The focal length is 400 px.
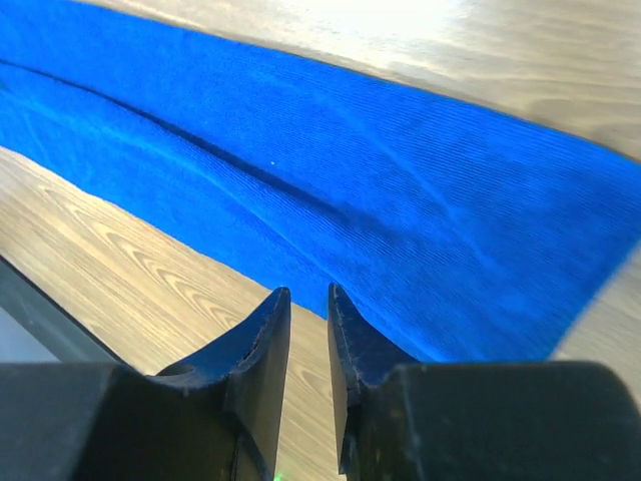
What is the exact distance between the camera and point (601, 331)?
0.537 ft

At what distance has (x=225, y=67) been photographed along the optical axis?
0.202 metres

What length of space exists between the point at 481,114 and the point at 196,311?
26.3 centimetres

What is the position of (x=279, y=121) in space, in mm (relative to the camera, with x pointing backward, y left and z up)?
(-200, 21, 61)

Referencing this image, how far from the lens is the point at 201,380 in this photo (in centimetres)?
6.5

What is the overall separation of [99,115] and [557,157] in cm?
27.6

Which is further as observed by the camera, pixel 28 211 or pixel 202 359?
pixel 28 211

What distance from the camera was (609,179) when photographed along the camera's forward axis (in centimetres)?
13.5

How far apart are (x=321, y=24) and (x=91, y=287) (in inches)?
14.79

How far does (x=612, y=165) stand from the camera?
0.438ft

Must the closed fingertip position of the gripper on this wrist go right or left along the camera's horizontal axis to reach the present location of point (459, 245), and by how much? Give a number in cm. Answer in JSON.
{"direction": "right", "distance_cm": 6.7}

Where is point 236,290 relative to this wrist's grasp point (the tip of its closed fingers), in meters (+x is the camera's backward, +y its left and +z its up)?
(-0.135, 0.056, -0.014)

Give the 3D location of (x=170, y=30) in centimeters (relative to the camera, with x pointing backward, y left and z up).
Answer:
(-21.2, 8.2, 11.5)

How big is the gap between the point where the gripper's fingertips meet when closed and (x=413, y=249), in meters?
0.067

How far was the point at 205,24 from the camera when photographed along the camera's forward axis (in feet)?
0.663

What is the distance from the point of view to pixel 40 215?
409mm

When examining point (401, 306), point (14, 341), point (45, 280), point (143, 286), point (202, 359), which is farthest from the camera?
point (14, 341)

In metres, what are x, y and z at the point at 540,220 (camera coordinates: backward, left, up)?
(-0.155, -0.086, 0.009)

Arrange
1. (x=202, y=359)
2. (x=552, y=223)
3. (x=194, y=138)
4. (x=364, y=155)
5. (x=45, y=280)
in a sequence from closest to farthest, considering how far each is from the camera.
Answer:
(x=202, y=359) < (x=552, y=223) < (x=364, y=155) < (x=194, y=138) < (x=45, y=280)

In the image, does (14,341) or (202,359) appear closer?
(202,359)

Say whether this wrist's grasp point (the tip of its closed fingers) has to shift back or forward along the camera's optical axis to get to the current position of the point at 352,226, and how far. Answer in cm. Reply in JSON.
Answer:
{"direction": "forward", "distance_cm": 5.4}

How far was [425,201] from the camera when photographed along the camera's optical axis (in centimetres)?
17.8

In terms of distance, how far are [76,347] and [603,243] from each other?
591 millimetres

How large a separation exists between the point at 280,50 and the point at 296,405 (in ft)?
0.815

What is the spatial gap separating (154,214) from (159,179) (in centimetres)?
3.3

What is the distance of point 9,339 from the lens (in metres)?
0.695

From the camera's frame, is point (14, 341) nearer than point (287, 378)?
No
